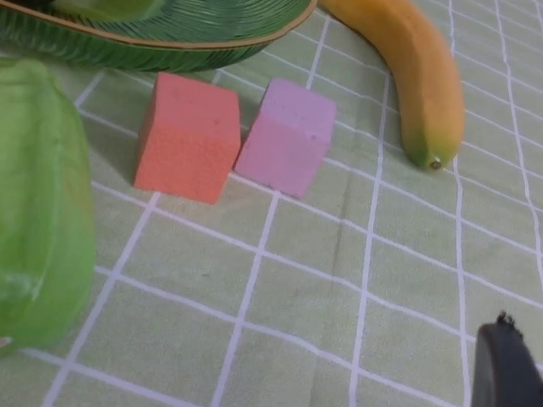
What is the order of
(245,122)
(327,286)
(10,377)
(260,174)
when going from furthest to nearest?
1. (245,122)
2. (260,174)
3. (327,286)
4. (10,377)

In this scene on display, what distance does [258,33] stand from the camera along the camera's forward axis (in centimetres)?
37.6

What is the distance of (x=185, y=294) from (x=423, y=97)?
7.50 inches

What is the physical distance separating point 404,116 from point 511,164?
0.264ft

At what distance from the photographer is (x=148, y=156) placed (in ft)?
0.901

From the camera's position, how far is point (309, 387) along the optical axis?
24.4 centimetres

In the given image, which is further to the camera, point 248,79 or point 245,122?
point 248,79

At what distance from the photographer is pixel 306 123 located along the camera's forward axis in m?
0.298

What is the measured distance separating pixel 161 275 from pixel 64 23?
0.112 metres

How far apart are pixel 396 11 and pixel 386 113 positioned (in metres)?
0.079

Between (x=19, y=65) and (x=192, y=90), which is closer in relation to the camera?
(x=19, y=65)

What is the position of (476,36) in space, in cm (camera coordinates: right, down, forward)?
(16.3, -13.3, 53.9)

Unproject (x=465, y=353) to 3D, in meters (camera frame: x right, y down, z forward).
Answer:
(0.081, 0.063, 0.283)

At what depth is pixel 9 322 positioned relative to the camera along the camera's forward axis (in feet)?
0.627

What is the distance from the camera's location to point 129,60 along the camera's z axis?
0.312 meters

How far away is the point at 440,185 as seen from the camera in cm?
36.6

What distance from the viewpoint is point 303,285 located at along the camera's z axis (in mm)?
278

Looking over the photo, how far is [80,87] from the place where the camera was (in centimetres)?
31.8

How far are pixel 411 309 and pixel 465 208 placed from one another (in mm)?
92

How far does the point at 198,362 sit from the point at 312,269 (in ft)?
0.232

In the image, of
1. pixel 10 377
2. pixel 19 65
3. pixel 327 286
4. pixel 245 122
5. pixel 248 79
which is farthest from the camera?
pixel 248 79

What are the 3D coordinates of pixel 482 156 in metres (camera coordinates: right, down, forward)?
(0.127, -0.028, 0.405)

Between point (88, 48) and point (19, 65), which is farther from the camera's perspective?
point (88, 48)
